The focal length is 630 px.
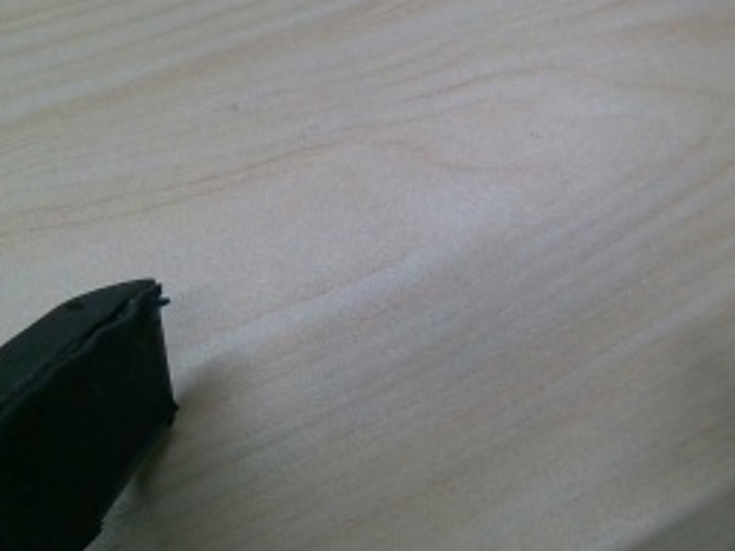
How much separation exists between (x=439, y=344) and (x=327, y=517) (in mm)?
31

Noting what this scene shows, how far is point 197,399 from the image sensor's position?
101 mm

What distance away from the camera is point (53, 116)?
0.421 ft

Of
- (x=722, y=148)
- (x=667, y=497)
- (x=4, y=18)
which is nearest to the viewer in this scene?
(x=667, y=497)

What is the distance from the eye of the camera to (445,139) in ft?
0.39

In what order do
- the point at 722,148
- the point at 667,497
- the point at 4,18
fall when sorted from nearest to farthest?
the point at 667,497 < the point at 722,148 < the point at 4,18

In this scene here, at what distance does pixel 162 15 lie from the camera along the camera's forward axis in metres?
0.14

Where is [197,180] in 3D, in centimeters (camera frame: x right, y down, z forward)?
(-3.1, -1.8, 11.9)

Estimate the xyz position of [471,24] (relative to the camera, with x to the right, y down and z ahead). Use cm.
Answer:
(2.2, -5.3, 13.2)

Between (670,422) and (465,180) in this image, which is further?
(465,180)

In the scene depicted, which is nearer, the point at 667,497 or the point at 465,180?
the point at 667,497

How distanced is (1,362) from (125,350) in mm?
13

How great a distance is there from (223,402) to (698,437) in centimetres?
7.4

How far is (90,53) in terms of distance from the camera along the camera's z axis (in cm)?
13.5

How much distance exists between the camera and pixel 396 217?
0.11m

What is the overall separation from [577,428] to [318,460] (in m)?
0.04

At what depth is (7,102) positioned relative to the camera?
13.1cm

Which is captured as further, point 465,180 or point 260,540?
point 465,180

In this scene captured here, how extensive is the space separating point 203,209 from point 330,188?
0.91 inches

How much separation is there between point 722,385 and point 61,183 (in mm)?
121

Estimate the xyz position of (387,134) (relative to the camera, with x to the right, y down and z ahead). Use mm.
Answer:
(4, -27, 121)

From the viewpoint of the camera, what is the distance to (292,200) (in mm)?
116

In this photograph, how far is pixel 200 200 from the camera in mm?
117
